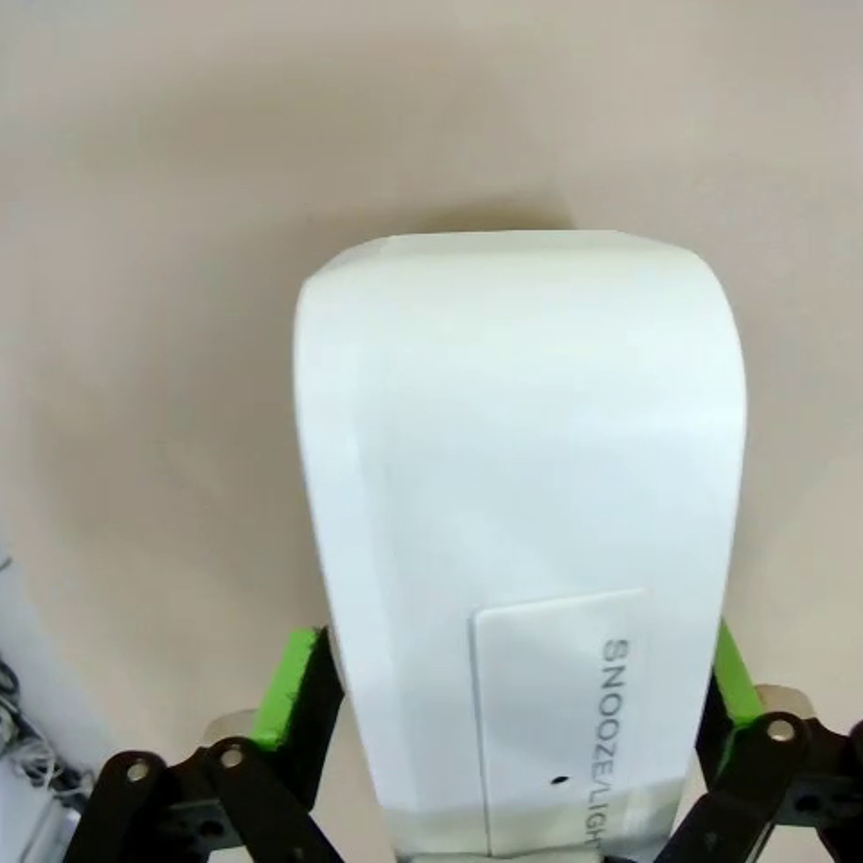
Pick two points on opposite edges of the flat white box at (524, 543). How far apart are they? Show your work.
Physical size ≈ 5.0 cm
Opposite edges: (318, 545), (732, 541)
Apparent size = √((732 − 318)² + (545 − 541)²) = 414 px
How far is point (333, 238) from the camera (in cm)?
12.0
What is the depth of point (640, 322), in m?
0.070
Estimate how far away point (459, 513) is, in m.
0.071
